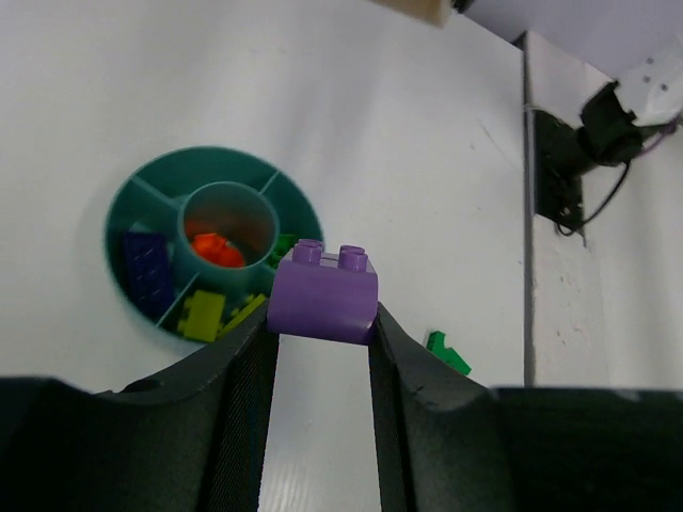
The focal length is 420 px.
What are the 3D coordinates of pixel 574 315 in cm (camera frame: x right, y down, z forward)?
(30.2, 7.3, 53.3)

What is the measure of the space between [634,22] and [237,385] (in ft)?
2.98

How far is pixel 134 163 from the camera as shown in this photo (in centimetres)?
37.5

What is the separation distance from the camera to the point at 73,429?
4.0 cm

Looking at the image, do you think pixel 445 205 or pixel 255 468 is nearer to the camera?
pixel 255 468

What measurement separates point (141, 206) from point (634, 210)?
0.75 m

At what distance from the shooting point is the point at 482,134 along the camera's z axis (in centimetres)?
58.9

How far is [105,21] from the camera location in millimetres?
411

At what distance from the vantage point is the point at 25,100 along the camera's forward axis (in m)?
0.35

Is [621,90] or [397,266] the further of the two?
[621,90]

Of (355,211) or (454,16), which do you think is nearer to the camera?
(355,211)

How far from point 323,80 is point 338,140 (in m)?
0.08

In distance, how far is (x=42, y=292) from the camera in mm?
312

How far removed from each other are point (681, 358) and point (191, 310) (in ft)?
2.29

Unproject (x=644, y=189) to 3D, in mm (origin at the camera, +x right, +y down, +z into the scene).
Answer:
(534, -122, 726)

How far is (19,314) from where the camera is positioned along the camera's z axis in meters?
0.30

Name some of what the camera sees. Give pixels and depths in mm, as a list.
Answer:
- purple brick (323, 299): 123 mm
- dark blue brick (146, 267): 295 mm

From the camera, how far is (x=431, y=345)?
0.42 metres
